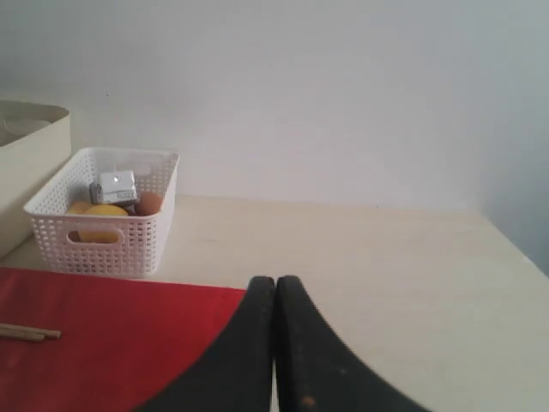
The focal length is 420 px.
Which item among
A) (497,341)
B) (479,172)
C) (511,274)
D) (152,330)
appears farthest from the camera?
(479,172)

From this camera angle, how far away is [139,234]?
482 millimetres

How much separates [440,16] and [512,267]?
365mm

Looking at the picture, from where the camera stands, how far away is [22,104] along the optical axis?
64.8cm

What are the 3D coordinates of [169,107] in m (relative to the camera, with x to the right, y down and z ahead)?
(-0.159, -0.126, 0.654)

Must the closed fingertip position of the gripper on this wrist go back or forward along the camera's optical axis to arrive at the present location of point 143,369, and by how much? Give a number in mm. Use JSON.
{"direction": "forward", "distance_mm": 263}

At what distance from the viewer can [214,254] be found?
568 millimetres

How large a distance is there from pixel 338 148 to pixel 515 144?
282mm

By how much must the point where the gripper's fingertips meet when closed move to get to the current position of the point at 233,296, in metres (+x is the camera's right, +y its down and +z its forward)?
(-0.045, 0.085, 0.350)

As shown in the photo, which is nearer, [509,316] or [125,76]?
[509,316]

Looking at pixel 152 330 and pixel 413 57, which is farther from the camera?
pixel 413 57

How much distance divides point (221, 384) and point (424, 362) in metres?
0.42

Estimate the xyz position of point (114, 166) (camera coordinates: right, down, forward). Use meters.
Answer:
(-0.245, -0.036, 0.659)

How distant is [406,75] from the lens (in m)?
0.63

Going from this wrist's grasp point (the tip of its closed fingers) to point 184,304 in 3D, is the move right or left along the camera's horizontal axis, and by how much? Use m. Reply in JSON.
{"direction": "left", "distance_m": 0.097}

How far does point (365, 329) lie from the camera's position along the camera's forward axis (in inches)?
18.28

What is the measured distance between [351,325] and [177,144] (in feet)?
1.28

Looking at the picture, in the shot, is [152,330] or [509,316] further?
[509,316]

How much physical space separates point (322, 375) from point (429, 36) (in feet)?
2.05

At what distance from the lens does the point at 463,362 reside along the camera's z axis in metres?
0.43

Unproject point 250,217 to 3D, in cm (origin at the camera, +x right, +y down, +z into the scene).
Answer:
(-3.6, 4.4, 66.9)

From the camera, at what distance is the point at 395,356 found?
1.416ft

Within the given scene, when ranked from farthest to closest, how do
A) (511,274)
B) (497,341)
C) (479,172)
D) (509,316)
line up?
(479,172) > (511,274) > (509,316) > (497,341)

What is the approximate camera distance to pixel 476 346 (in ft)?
1.49

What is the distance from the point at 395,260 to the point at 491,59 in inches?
12.71

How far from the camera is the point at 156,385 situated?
0.37m

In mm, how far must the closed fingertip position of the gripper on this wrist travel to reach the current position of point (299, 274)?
431
